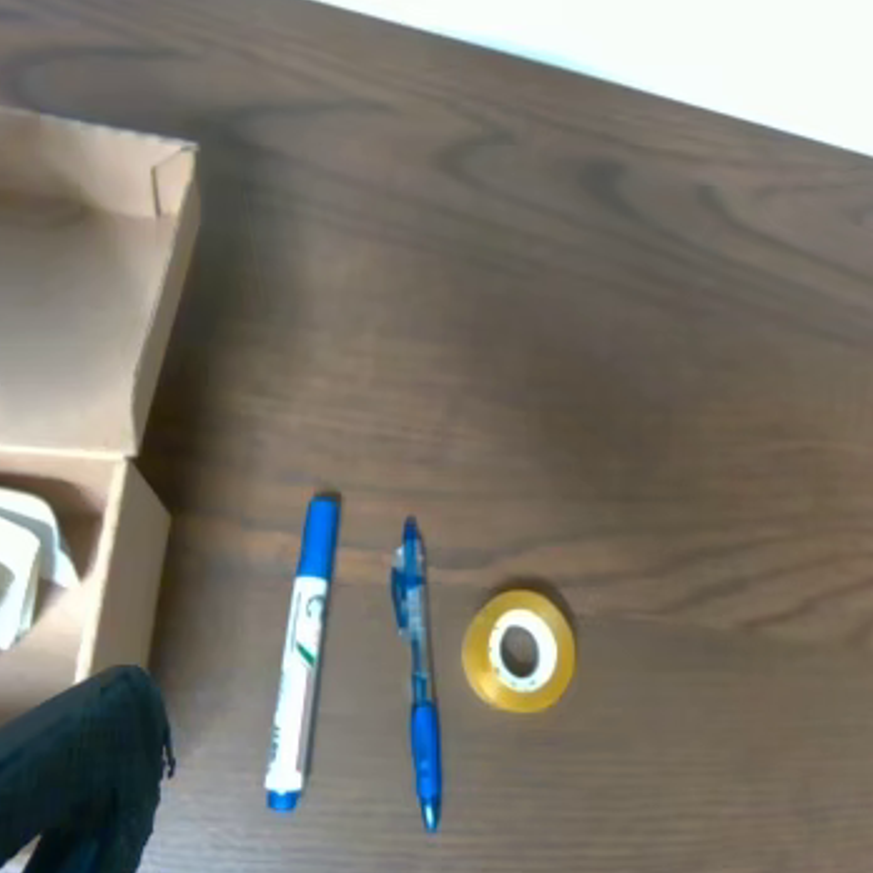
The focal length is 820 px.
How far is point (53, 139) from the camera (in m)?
0.333
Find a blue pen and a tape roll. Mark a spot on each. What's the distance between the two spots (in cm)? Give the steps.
Blue pen: at (407, 578), depth ≈ 40.4 cm
Tape roll: at (520, 610), depth ≈ 40.3 cm
Difference in the image plane ≈ 5.8 cm
Depth difference = 40.4 - 40.3 = 0.1 cm
Total distance = √(difference in the image plane² + depth difference²) = √(5.8² + 0.1²) = 5.8 cm
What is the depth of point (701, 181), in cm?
53.9
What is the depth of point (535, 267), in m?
0.484
